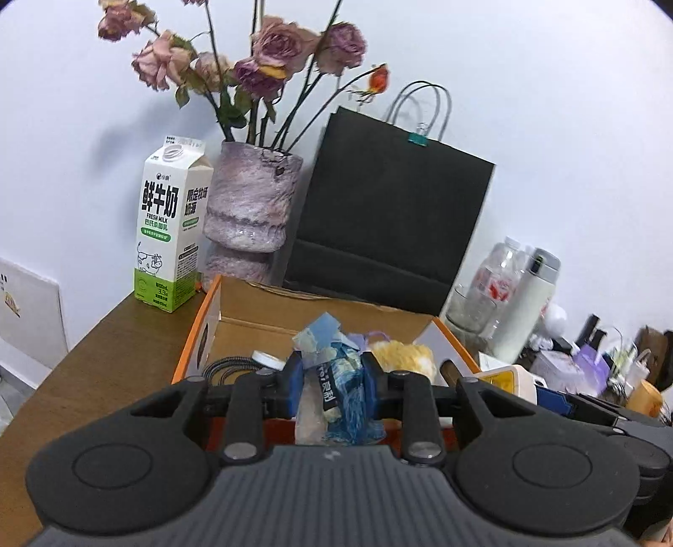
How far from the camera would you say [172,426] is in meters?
0.064

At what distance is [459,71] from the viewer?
0.443 meters

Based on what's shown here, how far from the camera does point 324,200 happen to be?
0.430m

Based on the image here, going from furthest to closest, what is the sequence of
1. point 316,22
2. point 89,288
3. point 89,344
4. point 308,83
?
point 89,288 > point 316,22 > point 308,83 > point 89,344

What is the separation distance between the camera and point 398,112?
1.571 ft

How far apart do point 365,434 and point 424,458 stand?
6.7cm

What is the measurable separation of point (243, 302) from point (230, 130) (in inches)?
9.39

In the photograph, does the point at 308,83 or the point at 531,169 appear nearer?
the point at 308,83

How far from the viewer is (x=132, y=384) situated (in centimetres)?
26.3

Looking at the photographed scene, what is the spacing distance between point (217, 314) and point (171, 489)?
1.228 ft

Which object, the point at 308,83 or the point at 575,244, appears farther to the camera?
the point at 575,244

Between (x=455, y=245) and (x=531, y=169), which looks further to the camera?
(x=531, y=169)

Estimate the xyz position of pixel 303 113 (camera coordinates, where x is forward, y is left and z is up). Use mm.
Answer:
(471, 50, 281)

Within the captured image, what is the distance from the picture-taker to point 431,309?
1.578ft

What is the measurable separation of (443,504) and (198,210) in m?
0.421

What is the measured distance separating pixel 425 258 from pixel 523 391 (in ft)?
1.018

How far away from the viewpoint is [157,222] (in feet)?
1.152

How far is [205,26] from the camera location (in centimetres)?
39.6

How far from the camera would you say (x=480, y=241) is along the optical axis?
574 millimetres

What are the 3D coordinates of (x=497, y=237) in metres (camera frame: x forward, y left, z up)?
(0.570, -0.331, 0.091)

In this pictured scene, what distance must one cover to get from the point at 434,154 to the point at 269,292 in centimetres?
30.7

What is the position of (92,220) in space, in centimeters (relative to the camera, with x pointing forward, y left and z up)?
(51.8, 51.7, 13.1)

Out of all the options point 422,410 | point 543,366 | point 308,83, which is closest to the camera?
point 422,410
